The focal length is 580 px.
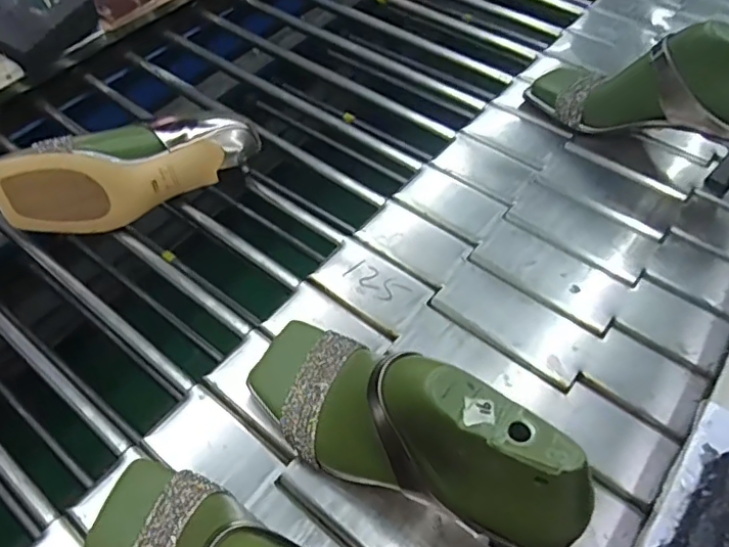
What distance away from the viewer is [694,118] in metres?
0.561

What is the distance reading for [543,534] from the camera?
313 millimetres

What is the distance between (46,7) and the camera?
0.619 m

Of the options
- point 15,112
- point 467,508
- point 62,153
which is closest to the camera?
point 467,508

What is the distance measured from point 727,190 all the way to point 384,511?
45.7 centimetres

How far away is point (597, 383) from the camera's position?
46.4 cm

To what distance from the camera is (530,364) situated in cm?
46.9

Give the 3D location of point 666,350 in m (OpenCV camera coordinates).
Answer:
(0.238, 0.061, 0.485)

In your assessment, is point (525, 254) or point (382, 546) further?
point (525, 254)

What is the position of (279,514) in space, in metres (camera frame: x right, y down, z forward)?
(-0.058, 0.163, 0.390)

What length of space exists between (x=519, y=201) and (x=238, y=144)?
10.85 inches

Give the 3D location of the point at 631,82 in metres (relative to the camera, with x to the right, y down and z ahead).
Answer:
(0.254, -0.184, 0.580)

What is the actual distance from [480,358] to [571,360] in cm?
7.0

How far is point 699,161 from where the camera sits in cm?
63.4

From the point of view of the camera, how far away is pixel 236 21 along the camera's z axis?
0.771 meters

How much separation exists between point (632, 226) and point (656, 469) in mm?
237

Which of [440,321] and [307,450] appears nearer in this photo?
[307,450]

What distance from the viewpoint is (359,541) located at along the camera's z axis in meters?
0.383

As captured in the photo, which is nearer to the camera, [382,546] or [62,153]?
[382,546]

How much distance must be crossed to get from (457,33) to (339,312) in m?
0.476

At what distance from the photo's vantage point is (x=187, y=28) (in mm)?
748

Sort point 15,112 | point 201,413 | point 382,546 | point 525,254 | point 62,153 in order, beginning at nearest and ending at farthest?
point 382,546, point 201,413, point 62,153, point 525,254, point 15,112

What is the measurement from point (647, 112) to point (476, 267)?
236 mm
